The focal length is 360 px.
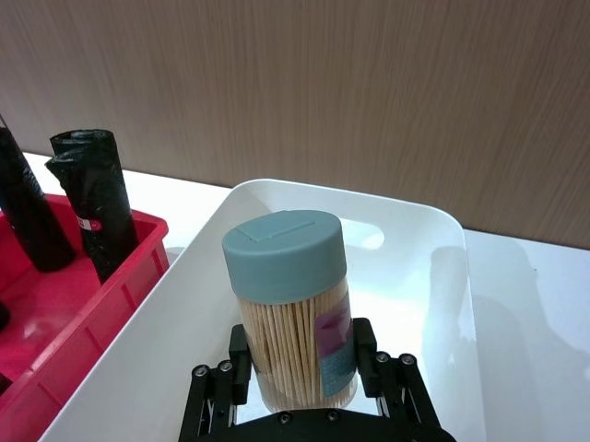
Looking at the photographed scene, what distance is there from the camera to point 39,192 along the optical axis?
1.157 feet

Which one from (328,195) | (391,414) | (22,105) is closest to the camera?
(391,414)

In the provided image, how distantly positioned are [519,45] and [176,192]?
43.3 cm

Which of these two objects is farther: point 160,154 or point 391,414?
point 160,154

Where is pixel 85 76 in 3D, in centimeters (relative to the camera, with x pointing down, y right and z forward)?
(-19.2, -27.6, 47.6)

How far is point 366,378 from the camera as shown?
13.4 cm

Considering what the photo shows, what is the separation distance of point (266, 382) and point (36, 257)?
352 mm

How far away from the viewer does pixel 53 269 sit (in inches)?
15.40

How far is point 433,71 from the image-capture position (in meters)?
0.352

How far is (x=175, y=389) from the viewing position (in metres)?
0.254

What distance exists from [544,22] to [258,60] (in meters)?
0.267

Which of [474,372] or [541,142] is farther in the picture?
[541,142]

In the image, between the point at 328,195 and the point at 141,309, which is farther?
the point at 328,195

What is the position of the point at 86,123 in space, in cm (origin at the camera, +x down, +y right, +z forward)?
(-14.3, -30.3, 52.7)

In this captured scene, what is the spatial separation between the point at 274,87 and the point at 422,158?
0.187 m

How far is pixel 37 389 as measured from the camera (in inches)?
9.44

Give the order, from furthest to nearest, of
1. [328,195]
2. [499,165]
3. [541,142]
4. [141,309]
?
[499,165]
[541,142]
[328,195]
[141,309]

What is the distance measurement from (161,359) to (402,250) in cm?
21.4

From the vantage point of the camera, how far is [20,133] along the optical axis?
0.580 meters

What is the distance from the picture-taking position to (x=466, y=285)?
23.6 cm

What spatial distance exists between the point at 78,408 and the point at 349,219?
0.235m

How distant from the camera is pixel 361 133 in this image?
0.415 meters

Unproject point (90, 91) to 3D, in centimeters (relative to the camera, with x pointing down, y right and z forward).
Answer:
(-17.7, -27.5, 48.9)
